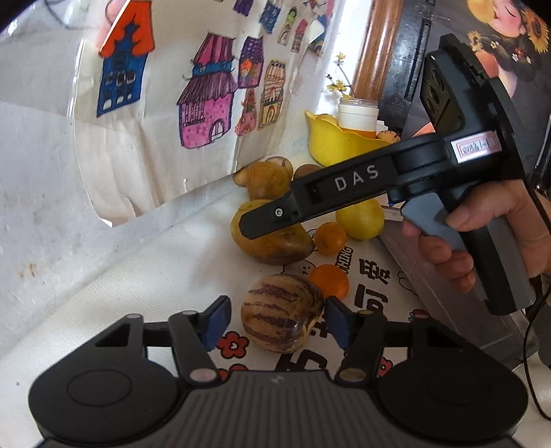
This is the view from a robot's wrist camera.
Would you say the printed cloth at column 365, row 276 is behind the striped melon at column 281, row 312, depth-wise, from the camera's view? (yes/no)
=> yes
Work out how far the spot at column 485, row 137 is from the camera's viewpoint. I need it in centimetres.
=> 9 cm
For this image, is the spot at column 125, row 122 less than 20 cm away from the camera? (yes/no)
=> yes
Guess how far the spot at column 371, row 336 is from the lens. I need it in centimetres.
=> 8 cm
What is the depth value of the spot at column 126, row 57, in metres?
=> 0.11 m
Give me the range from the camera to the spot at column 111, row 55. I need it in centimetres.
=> 10 cm
